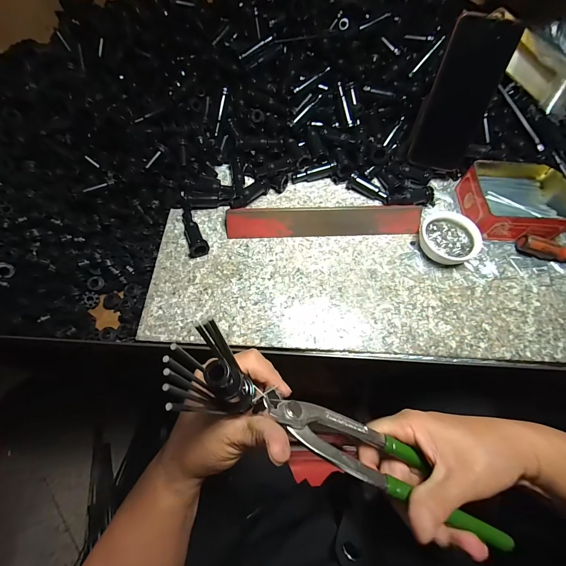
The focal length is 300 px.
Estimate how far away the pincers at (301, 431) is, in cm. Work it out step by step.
Opposite edges: (267, 410), (510, 537)
Physical size: about 20.0 cm
Size in pixels = sqrt((510 - 267)^2 + (537 - 410)^2) = 274 px
Distance = focal length * physical size / size in pixels = 300 * 20.0 / 274 = 21.9 cm
